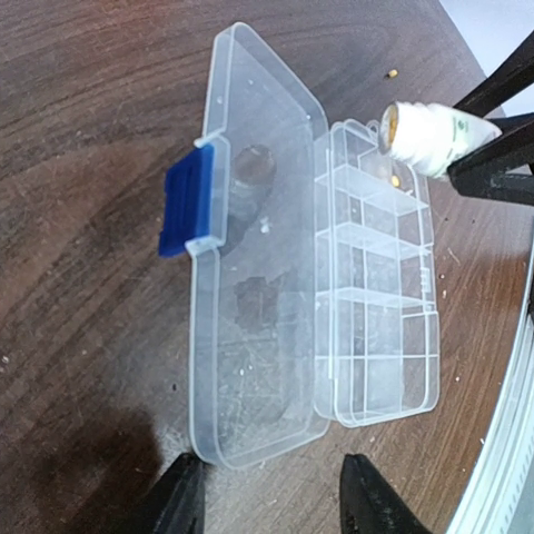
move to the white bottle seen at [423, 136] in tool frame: Right 55 millimetres, up 83 millimetres, forward 72 millimetres
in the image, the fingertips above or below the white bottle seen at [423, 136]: Below
